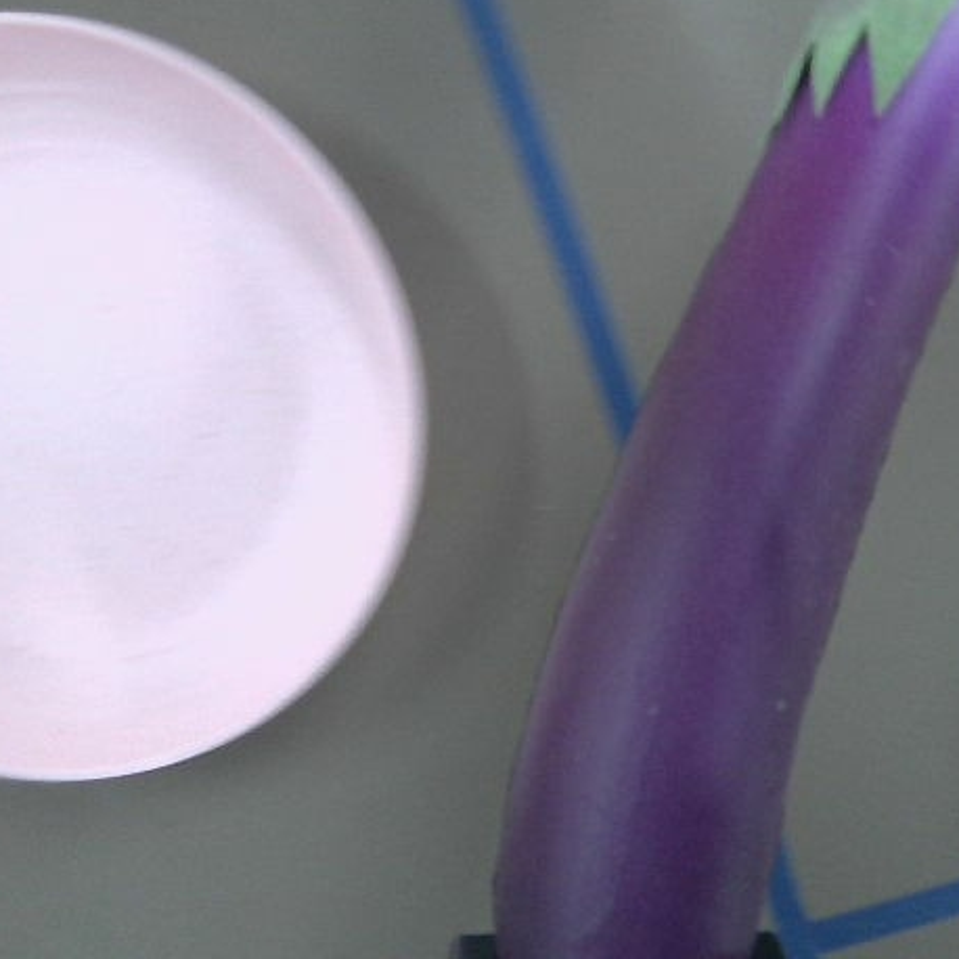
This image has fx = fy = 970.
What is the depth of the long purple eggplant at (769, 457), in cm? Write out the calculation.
Physical span ≈ 3.4 cm
Edge pixels: (641, 416), (871, 490)
Span in pixels = √((871 − 641)² + (490 − 416)²) = 242 px
Depth = focal length × physical span ÷ span in pixels = 970 × 3.4 ÷ 242 = 13.6 cm
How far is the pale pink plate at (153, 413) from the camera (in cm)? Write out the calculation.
Physical span ≈ 19.8 cm
Edge pixels: (149, 40), (149, 767)
Span in pixels = 767 − 40 = 727 px
Depth = focal length × physical span ÷ span in pixels = 970 × 19.8 ÷ 727 = 26.4 cm
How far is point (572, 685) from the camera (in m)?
0.14
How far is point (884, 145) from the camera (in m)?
0.14
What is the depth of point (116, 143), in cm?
27.2
